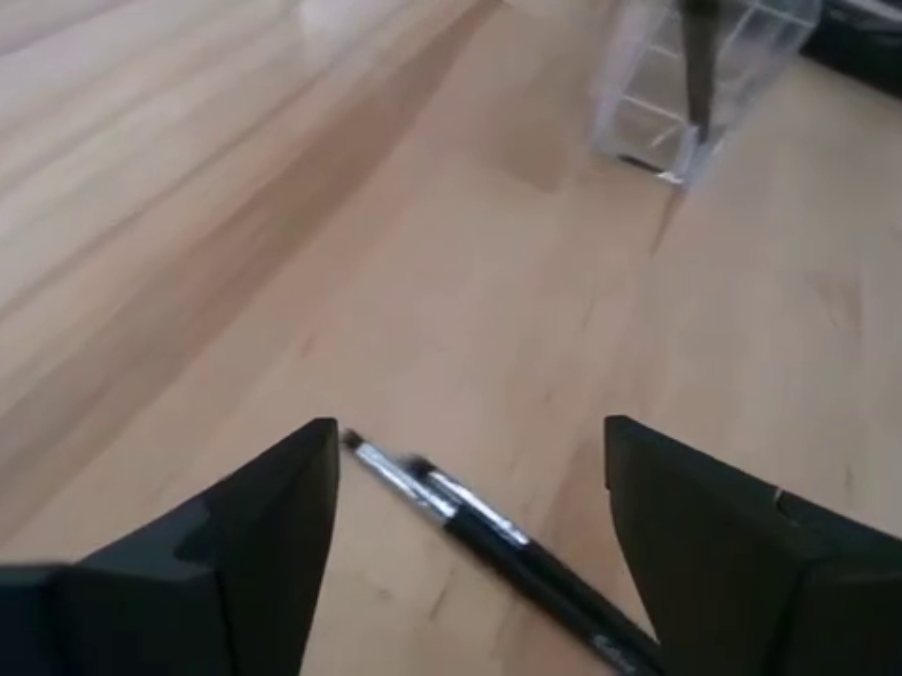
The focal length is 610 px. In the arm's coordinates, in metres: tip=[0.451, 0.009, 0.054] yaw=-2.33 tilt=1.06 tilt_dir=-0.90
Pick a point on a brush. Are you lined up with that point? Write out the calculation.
Brush: pixel (468, 526)
Going straight down, the gripper lands at: (402, 562)
Offset right in the image ≈ 0.017 m
Offset up in the image ≈ 0.011 m
Image right, in the arm's axes = (cos(yaw), sin(yaw)) = (cos(-2.33), sin(-2.33)) = (-0.688, -0.725)
Image up, in the arm's axes = (-sin(yaw), cos(yaw)) = (0.725, -0.688)
Move = offset right × image right + offset up × image up = 0.017 × (-0.688, -0.725) + 0.011 × (0.725, -0.688) = (-0.004, -0.020) m
New position = tip + move = (0.451, 0.009) + (-0.004, -0.020) = (0.447, -0.011) m
Length of the move = √((-0.004)² + (-0.020)²) = 0.02040 m
Lined up (within 0.02 m)? 0.02040 ≥ 0.02, so no
